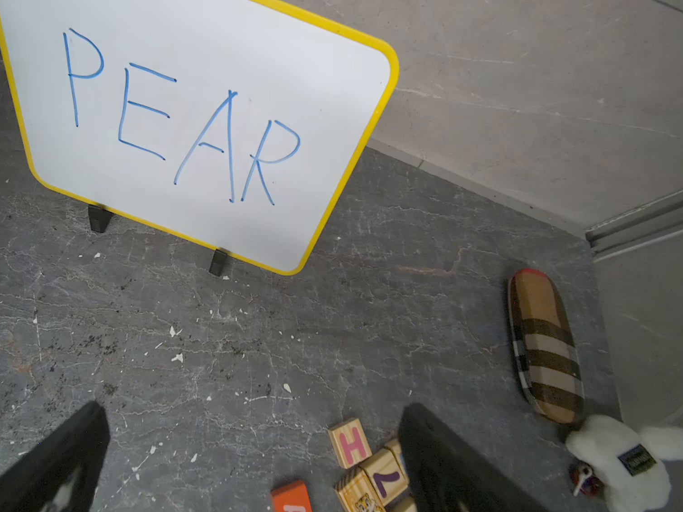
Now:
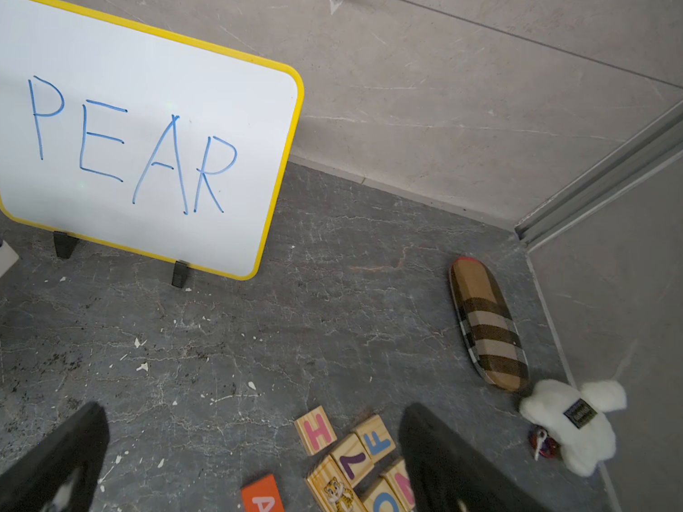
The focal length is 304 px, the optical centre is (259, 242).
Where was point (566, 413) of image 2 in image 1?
[620, 458]
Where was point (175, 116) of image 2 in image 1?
[232, 93]
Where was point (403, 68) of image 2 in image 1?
[503, 36]
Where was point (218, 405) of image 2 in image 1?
[252, 405]
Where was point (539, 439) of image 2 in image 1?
[581, 475]
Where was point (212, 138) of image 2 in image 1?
[273, 122]
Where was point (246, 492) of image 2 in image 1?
[278, 498]
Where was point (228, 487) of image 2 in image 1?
[259, 488]
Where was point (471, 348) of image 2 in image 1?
[523, 372]
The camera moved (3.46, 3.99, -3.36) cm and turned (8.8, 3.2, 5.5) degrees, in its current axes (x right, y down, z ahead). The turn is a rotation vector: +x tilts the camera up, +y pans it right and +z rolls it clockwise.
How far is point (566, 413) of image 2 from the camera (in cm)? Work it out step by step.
Same point in image 1: (620, 458)
Lens distortion: small, but non-square pixels can throw off triangulation
Depth by eye ≈ 32.0 cm
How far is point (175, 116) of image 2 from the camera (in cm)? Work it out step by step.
Same point in image 1: (232, 93)
Lens distortion: small, but non-square pixels can throw off triangulation
Depth by eye ≈ 27.6 cm
